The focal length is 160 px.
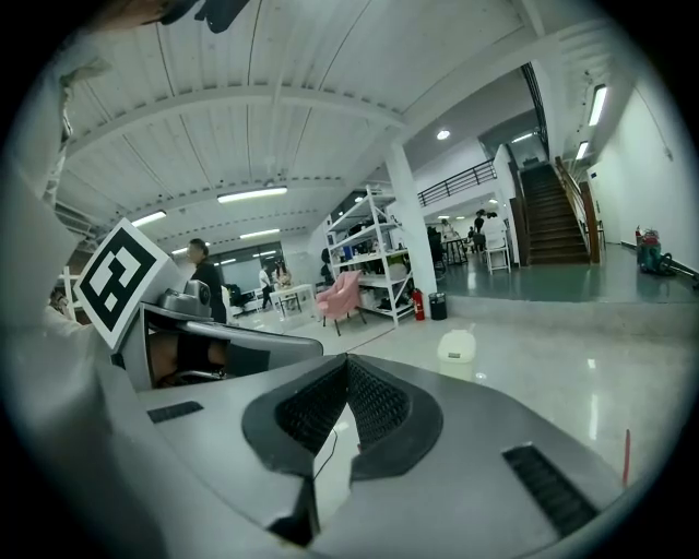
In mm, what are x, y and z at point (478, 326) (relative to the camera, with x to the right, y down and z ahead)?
(1446, 566, 1505)

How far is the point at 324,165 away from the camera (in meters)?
2.630

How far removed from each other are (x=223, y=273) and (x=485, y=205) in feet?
35.546

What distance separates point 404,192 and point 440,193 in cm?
652.7

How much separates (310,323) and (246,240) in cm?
420.5

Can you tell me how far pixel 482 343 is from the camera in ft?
4.051

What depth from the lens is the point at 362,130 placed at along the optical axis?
188.9 cm

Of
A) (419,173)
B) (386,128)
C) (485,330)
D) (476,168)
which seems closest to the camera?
(485,330)

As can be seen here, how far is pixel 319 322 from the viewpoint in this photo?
299.9cm

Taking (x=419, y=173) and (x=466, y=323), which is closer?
(x=466, y=323)

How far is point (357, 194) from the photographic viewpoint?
7.003m

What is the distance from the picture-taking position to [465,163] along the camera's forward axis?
524.2 cm

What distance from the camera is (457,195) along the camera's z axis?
6085 millimetres

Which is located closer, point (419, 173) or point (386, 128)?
point (386, 128)

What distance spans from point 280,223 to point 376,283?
414.1 centimetres

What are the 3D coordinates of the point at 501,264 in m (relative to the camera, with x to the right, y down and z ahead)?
(2.804, -0.208, 2.366)

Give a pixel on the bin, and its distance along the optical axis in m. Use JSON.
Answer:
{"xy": [458, 347], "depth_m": 0.794}

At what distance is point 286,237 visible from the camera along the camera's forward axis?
566.8 cm
